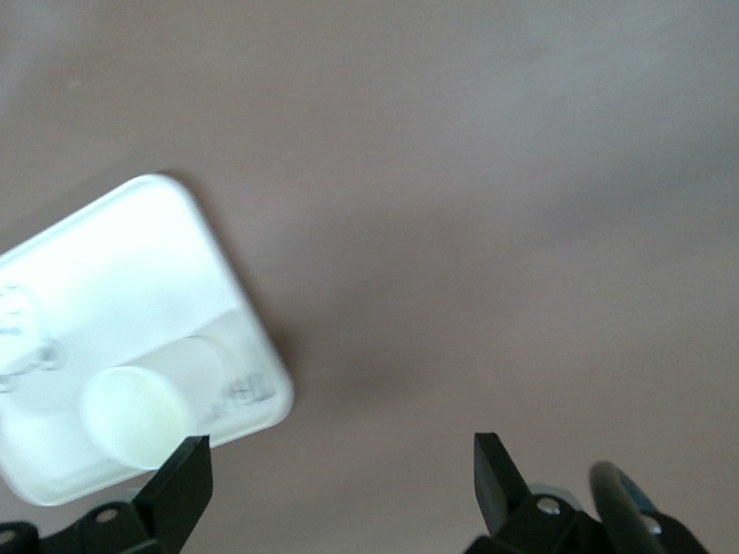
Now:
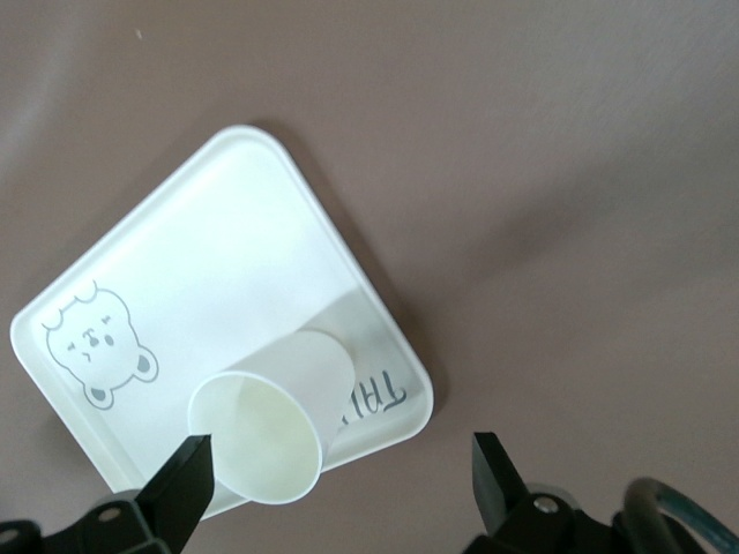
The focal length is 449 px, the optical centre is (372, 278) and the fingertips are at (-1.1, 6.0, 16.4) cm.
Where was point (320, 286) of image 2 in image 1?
[208, 304]
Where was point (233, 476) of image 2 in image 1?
[127, 451]
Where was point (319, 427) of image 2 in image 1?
[197, 415]
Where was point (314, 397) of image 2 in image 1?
[196, 391]
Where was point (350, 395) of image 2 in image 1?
[226, 390]
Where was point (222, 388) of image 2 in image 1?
[118, 380]
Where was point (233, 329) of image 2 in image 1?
[131, 332]
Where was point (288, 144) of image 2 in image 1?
[193, 191]
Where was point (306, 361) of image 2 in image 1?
[189, 363]
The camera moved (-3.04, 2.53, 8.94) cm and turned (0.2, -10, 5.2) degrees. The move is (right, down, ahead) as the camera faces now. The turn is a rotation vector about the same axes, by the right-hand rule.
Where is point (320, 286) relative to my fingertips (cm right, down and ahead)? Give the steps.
Match in image 1: (208, 304)
Lens distortion: small
Without the rotation = (208, 304) rotated by (-0.2, 10, -5.2) degrees = (295, 315)
Parallax in y = 315 - 286 = 29 px
Pixels from centre = 315 - 278 = 37 px
Depth = (focal length * move down - pixels from centre * move ahead) / parallax = (449 * 2.53 - 37 * 8.94) / 29 = (1135.97 - 330.78) / 29 = 805.19 / 29 = 27.8 cm
Right of the camera = (x - centre x) * depth / focal length = (320 - 372) * 27.8 / 449 = -3.2 cm
Down from the camera = (y - centre y) * depth / focal length = (286 - 278) * 27.8 / 449 = 0.5 cm
Offset = (right, down, depth) - fingertips = (-3.2, 0.5, 27.8) - (-1.1, 6.0, 16.4) = (-2.1, -5.5, 11.4) cm
Would closing now pinch that exact spot? no
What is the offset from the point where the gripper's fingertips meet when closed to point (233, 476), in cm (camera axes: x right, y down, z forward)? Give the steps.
Match in image 1: (127, 451)
Lens distortion: small, but the parallax is too slight for a reliable depth
Estimated depth: about 23.6 cm
Right of the camera = (x - centre x) * depth / focal length = (233 - 372) * 23.6 / 449 = -7.3 cm
Down from the camera = (y - centre y) * depth / focal length = (476 - 278) * 23.6 / 449 = 10.4 cm
Offset = (right, down, depth) - fingertips = (-7.3, 10.4, 23.6) - (-1.1, 6.0, 16.4) = (-6.2, 4.4, 7.2) cm
Would closing now pinch that exact spot? no
